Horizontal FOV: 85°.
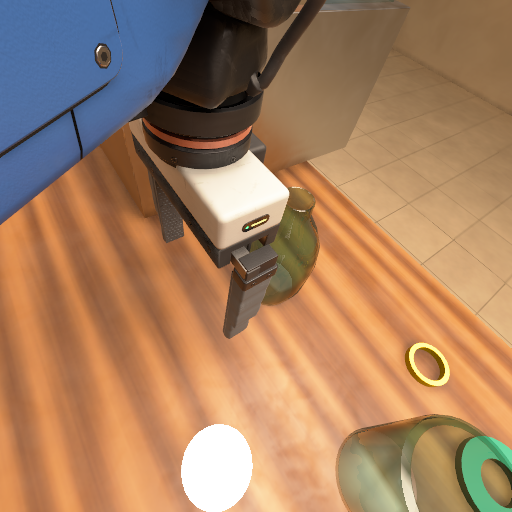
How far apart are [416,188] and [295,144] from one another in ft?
6.177

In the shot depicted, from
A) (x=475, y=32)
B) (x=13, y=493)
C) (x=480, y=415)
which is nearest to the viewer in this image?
(x=13, y=493)

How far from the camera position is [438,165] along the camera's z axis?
2252mm

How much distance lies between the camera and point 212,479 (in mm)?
94

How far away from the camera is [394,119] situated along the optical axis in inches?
101.79

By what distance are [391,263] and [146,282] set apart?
383 millimetres

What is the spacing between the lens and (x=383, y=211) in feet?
6.011

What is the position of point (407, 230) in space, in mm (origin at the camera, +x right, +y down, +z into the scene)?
(956, -161, 1764)

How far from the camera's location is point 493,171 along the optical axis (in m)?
2.329

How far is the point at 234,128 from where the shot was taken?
0.457 ft

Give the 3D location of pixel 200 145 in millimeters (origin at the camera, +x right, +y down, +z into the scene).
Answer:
(-29, -57, 144)

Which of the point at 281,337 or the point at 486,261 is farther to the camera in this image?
the point at 486,261

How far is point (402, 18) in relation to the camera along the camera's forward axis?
1.457 feet

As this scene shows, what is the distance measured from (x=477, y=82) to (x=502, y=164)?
1.434 meters

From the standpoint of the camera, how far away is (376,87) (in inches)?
115.36

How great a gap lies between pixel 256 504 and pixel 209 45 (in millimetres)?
356

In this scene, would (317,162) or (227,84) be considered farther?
(317,162)

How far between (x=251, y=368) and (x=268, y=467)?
0.318 feet

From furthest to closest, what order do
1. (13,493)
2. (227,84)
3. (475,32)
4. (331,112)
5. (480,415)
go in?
1. (475,32)
2. (331,112)
3. (480,415)
4. (13,493)
5. (227,84)

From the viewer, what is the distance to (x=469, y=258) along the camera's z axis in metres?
1.707

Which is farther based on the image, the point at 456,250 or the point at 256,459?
the point at 456,250

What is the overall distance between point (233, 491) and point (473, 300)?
73.84 inches

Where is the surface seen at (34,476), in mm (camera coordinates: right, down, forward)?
(-202, 201, 255)
